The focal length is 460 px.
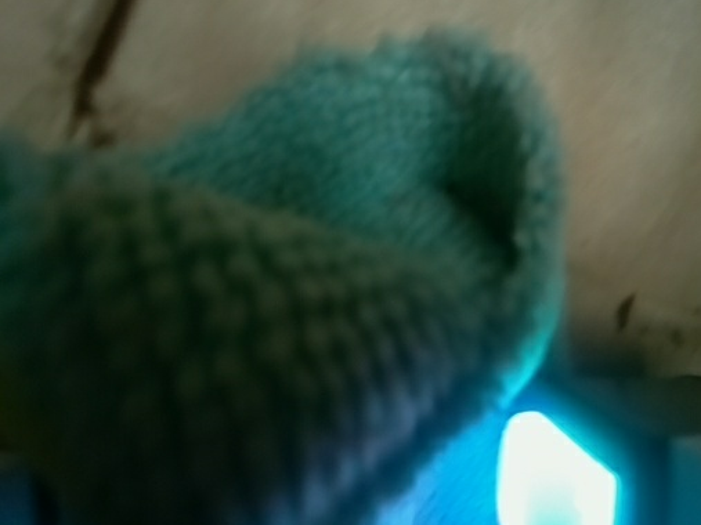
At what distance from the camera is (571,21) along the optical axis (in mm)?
52

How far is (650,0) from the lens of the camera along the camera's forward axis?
0.052 meters

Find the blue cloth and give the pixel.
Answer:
(256, 299)

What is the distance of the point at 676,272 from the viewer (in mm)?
61

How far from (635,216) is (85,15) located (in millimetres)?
71

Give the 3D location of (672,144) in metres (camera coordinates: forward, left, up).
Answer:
(0.057, -0.041, 0.015)

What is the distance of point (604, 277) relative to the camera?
6.0cm

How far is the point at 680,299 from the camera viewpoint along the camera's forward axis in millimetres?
62

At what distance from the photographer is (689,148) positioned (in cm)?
5.7

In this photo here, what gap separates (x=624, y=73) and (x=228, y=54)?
0.154ft

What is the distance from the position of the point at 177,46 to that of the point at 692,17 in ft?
0.204

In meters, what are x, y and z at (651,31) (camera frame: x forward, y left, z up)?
(0.053, -0.036, 0.028)

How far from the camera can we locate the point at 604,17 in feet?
0.170

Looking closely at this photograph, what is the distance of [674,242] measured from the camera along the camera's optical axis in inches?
2.37

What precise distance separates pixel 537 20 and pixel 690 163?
28mm
